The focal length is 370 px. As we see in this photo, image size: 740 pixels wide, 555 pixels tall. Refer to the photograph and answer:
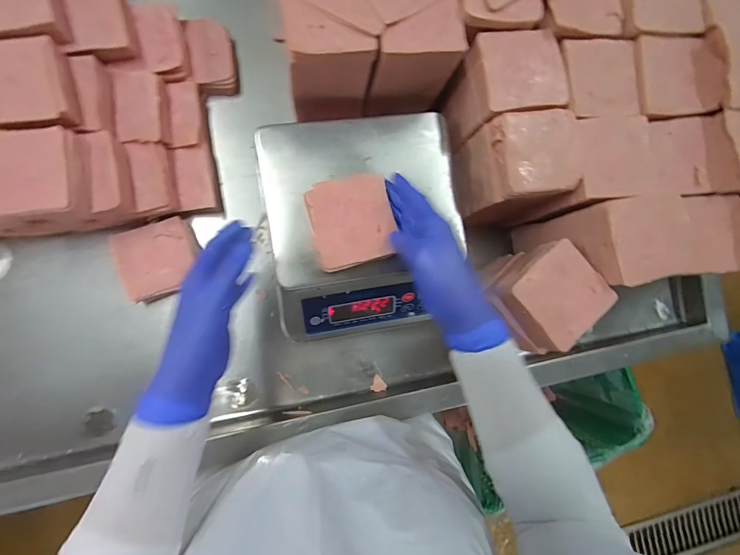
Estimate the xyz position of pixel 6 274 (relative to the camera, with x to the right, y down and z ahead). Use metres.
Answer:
(-0.468, -0.004, 0.481)

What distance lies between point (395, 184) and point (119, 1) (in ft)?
1.311

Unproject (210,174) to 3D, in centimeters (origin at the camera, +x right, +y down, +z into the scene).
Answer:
(-21.5, -13.8, 50.3)

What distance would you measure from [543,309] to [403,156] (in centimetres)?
23.3

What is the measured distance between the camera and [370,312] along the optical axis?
49.1 cm

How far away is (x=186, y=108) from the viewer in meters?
0.495

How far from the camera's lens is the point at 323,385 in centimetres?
54.5

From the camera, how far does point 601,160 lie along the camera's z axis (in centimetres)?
40.5

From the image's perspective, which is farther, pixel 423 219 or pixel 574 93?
pixel 574 93

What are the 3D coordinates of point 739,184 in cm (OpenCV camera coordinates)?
(40.3, -10.2, 40.8)

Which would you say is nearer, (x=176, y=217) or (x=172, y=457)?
(x=172, y=457)

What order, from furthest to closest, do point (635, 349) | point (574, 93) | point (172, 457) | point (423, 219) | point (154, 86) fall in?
point (635, 349), point (154, 86), point (574, 93), point (423, 219), point (172, 457)

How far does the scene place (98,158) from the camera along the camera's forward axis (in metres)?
0.426

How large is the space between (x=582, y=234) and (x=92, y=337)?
0.631 metres

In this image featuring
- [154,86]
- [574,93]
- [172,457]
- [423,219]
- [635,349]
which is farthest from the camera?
[635,349]

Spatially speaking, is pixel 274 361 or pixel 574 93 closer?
pixel 574 93

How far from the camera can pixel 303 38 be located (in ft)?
1.209

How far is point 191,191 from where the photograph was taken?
0.496 meters

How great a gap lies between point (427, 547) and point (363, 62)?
1.416ft

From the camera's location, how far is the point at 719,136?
42.1 cm

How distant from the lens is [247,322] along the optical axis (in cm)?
52.7

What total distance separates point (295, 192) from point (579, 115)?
1.068ft

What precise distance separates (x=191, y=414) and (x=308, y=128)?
1.049 feet
